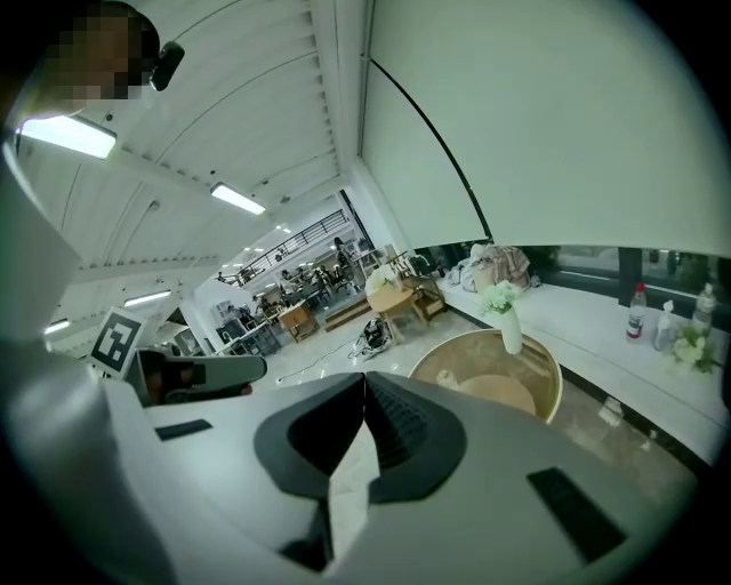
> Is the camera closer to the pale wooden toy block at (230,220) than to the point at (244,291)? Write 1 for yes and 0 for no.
There isn't a pale wooden toy block in this view.
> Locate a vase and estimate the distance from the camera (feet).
(509,331), 1.7ft
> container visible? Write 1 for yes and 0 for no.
1
